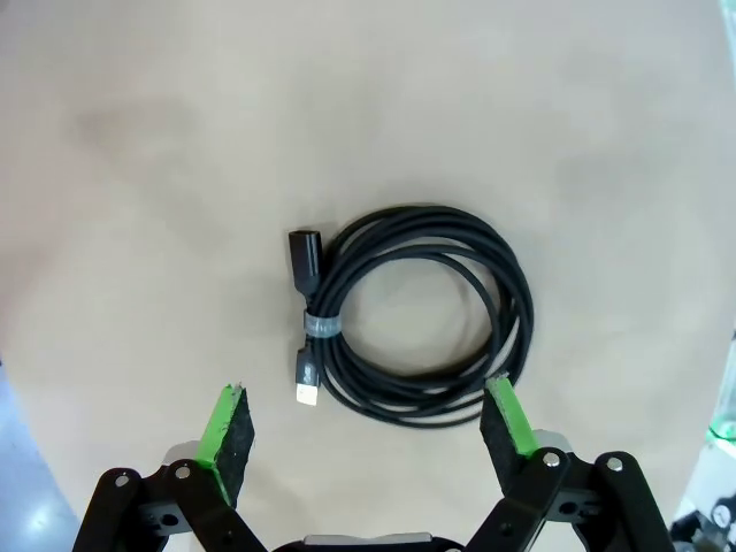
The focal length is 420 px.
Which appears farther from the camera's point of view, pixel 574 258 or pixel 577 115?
pixel 574 258

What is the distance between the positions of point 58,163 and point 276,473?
9.68 inches

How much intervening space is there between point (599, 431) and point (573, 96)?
23.8 cm

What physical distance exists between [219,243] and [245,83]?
3.45 inches

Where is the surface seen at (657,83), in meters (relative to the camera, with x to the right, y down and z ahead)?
(0.191, -0.133, 0.205)

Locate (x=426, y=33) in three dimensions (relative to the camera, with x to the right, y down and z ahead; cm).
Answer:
(3.2, -13.4, 19.4)

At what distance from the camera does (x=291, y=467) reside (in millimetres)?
259

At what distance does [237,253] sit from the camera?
0.720ft

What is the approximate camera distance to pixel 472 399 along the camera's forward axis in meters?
0.246

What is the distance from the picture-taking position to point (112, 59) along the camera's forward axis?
184mm

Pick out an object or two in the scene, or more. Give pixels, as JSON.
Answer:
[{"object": "cable", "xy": [414, 313]}]

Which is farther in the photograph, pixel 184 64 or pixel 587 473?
pixel 184 64

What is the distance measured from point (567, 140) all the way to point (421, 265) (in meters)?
0.114

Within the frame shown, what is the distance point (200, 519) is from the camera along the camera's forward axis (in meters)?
0.077

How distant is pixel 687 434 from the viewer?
0.285 meters

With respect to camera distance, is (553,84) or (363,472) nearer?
(553,84)

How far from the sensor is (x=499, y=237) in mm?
218

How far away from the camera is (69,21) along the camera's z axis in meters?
0.172
